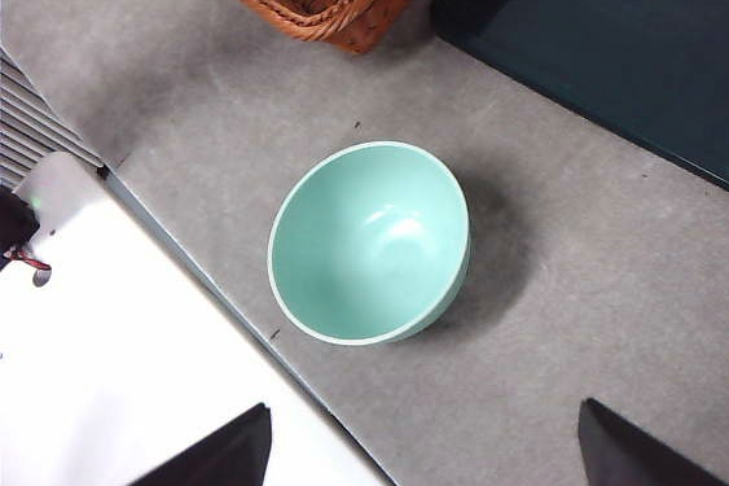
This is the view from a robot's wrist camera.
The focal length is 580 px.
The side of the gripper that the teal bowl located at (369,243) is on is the left.
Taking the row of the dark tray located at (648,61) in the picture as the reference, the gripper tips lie below it.
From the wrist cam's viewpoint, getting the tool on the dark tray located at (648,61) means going up.
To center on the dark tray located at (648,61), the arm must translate right.
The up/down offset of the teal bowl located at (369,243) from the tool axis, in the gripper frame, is 4.2 cm down.
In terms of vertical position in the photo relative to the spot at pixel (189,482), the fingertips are further up.
